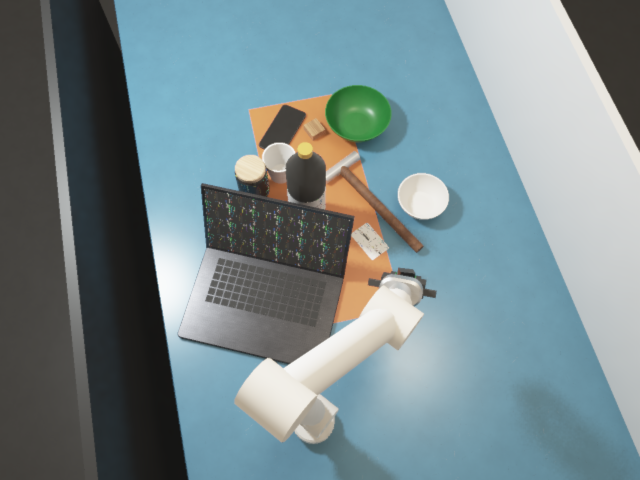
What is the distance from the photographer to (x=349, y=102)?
167.2 cm

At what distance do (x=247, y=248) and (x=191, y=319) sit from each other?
20.8 centimetres

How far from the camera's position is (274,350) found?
1411mm

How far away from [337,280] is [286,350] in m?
0.204

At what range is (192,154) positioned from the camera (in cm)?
162.8

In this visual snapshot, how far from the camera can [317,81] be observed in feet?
5.648

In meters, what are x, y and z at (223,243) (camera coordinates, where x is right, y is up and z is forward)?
(-0.228, -0.008, 1.484)

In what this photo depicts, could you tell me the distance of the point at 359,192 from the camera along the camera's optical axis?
5.138ft

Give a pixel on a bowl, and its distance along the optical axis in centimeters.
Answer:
(358, 113), 167.5 centimeters

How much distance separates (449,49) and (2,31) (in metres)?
1.964

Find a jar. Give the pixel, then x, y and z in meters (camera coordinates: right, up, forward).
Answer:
(252,175), at (-0.158, 0.151, 1.471)

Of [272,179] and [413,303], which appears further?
[272,179]

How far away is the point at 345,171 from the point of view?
1.580 meters

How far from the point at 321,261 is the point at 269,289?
0.139 metres

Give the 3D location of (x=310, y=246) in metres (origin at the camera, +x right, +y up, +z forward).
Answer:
(-0.022, -0.015, 1.422)

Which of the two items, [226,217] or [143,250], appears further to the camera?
[143,250]

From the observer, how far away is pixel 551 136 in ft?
4.595

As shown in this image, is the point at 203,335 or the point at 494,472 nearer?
the point at 494,472

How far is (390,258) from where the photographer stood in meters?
1.514
